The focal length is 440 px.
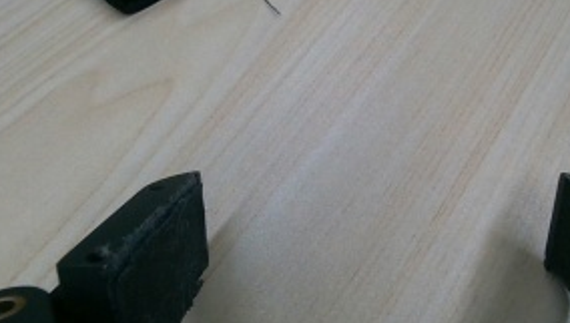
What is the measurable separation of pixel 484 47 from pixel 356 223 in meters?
0.071

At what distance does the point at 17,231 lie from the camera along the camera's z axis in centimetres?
11.5

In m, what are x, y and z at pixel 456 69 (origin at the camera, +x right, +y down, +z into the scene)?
(0.052, -0.028, 0.126)

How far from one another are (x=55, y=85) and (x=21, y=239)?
4.8 cm

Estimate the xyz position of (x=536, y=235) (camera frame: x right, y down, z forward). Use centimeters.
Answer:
(6.2, 1.8, 10.0)

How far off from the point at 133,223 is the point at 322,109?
0.222 feet

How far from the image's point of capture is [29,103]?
135 millimetres

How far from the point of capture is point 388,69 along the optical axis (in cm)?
12.9

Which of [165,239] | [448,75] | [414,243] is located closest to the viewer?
[165,239]

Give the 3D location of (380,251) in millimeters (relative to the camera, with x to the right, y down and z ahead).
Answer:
(23, 22, 103)

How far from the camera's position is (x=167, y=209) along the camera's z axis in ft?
0.251

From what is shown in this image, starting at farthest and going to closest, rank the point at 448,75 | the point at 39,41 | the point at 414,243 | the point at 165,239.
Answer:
the point at 39,41 > the point at 448,75 > the point at 414,243 > the point at 165,239

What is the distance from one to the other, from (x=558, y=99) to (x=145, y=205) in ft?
0.373

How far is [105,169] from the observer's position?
122 mm

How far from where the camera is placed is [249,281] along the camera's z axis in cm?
10.3

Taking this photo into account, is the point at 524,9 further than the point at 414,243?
Yes

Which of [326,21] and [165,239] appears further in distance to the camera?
[326,21]

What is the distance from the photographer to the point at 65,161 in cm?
12.4

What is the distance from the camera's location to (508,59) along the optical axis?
12.6 cm

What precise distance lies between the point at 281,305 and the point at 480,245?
5.0 centimetres

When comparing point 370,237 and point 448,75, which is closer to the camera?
point 370,237

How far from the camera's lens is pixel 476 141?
0.375ft

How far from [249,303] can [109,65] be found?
0.085m
